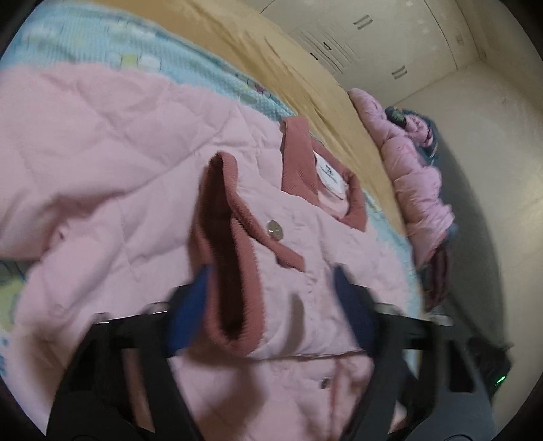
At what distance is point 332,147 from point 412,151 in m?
0.878

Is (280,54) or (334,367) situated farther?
(280,54)

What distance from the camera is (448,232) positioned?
0.649m

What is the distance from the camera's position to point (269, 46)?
579 mm

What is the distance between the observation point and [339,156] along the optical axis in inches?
19.06

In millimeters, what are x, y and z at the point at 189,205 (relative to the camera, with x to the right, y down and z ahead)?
(-59, -8, 144)

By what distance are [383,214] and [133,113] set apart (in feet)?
2.109

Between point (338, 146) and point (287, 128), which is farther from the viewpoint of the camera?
point (338, 146)

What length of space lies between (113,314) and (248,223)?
97 millimetres

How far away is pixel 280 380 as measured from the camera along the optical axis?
139mm

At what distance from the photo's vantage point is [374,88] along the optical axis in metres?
2.032

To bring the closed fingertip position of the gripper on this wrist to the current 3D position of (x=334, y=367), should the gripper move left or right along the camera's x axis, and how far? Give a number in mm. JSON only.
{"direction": "right", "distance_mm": 73}

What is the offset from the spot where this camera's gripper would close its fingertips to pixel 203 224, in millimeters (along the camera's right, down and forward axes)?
(-45, -30, 4)

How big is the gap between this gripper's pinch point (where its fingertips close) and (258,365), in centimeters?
8.0

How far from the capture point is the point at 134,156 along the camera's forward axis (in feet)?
0.373

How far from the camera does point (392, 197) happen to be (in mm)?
877

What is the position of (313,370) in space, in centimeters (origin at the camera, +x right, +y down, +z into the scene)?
(4.3, 15.6, 16.7)

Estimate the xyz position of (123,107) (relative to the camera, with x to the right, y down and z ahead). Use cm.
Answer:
(-11.3, -8.3, 11.3)

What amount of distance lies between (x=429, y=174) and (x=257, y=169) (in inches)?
40.55

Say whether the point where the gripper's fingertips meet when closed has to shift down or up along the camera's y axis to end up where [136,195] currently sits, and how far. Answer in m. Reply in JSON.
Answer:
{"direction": "up", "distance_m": 0.048}

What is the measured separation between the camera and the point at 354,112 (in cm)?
115.6

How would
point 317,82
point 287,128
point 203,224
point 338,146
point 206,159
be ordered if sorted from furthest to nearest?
1. point 317,82
2. point 338,146
3. point 287,128
4. point 206,159
5. point 203,224

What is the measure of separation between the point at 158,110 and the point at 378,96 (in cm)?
287.7

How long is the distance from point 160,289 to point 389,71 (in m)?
2.881

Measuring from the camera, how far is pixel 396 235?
0.643m

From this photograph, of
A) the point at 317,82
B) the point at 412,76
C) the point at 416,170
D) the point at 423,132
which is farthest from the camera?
the point at 412,76
